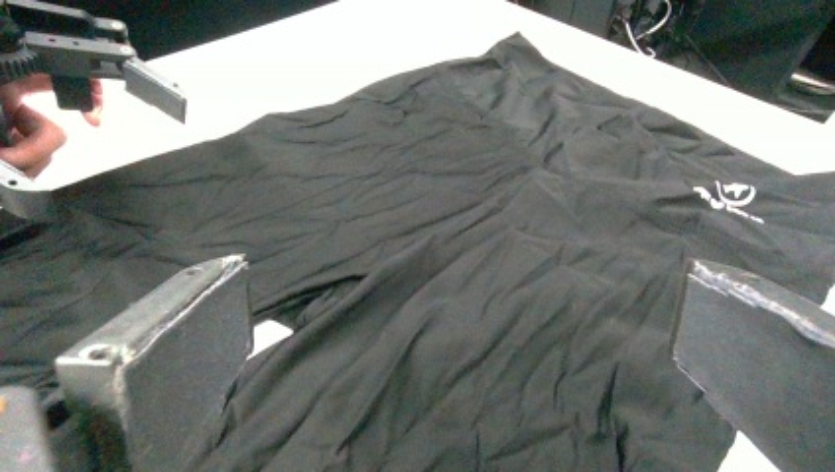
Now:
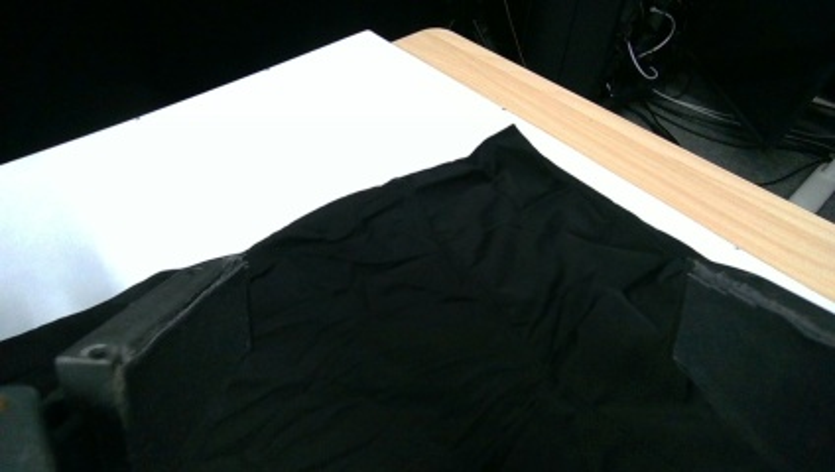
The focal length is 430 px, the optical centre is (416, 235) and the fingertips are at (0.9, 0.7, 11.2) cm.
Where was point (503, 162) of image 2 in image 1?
[510, 55]
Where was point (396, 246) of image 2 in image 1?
[434, 102]
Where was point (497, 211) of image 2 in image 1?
[507, 83]
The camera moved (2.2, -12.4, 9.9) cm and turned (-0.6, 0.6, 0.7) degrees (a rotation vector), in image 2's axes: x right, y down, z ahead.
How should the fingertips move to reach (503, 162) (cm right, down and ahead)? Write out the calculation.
In image 1: (510, 55)
Lens distortion: small
Without the rotation = (510, 55) rotated by (0.6, -0.6, -0.7) degrees = (503, 49)
Shift in y = 49 - 162 = -113 px
Pixels from centre = 49 - 235 = -186 px
Depth = (focal length × move down - pixels from centre × move ahead) / shift = (430 × (-12.4) - (-186) × 9.9) / (-113) = (-5332 - (-1841.4)) / (-113) = -3490.6 / (-113) = 30.9 cm
Right of the camera = (x - centre x) × depth / focal length = (503 - 416) × 30.9 / 430 = 6.3 cm
Down from the camera = (y - centre y) × depth / focal length = (162 - 235) × 30.9 / 430 = -5.2 cm
Offset = (right, down, depth) - fingertips = (6.3, -5.2, 30.9) - (0.9, 0.7, 11.2) = (5.4, -5.9, 19.7) cm
Between the fingers? no
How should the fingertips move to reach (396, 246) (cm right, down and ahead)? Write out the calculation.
In image 1: (434, 102)
Lens distortion: small
Without the rotation = (434, 102) rotated by (0.6, -0.6, -0.7) degrees = (428, 97)
Shift in y = 97 - 246 = -149 px
Pixels from centre = 97 - 235 = -138 px
Depth = (focal length × move down - pixels from centre × move ahead) / shift = (430 × (-12.4) - (-138) × 9.9) / (-149) = (-5332 - (-1366.2)) / (-149) = -3965.8 / (-149) = 26.6 cm
Right of the camera = (x - centre x) × depth / focal length = (396 - 416) × 26.6 / 430 = -1.2 cm
Down from the camera = (y - centre y) × depth / focal length = (246 - 235) × 26.6 / 430 = 0.7 cm
Offset = (right, down, depth) - fingertips = (-1.2, 0.7, 26.6) - (0.9, 0.7, 11.2) = (-2.1, 0.0, 15.4) cm
Between the fingers? no
